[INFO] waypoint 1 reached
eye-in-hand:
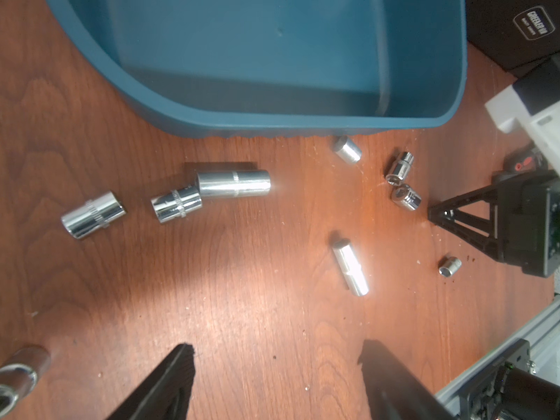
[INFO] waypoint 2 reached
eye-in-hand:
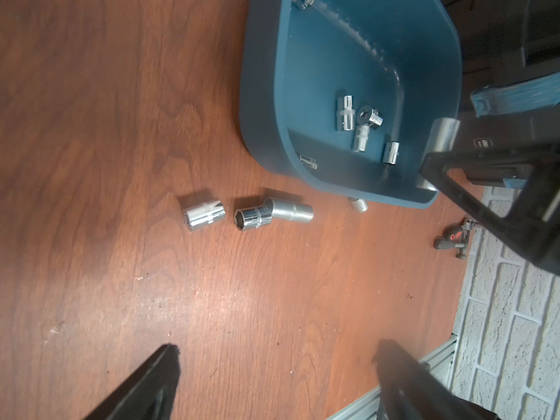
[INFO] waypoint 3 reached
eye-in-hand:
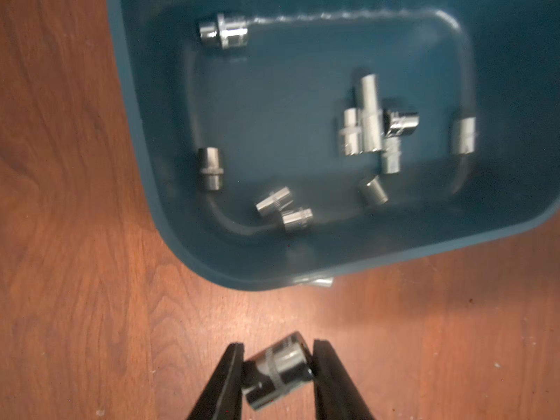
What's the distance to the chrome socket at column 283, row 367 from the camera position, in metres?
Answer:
0.083
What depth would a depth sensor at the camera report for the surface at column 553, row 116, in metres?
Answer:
0.152
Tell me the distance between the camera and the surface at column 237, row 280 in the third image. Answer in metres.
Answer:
0.116
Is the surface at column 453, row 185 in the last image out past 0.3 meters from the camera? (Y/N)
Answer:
N.
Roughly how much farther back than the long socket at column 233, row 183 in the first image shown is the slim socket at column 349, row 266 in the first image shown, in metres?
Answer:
0.053
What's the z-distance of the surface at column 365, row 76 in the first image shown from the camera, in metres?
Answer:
0.216
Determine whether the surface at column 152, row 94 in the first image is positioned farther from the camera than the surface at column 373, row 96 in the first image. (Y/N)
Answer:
N.
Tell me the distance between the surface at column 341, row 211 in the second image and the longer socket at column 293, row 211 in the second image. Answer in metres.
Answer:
0.088
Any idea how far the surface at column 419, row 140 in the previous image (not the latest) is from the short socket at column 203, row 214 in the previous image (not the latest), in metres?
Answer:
0.266
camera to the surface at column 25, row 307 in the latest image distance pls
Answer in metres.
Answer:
0.161
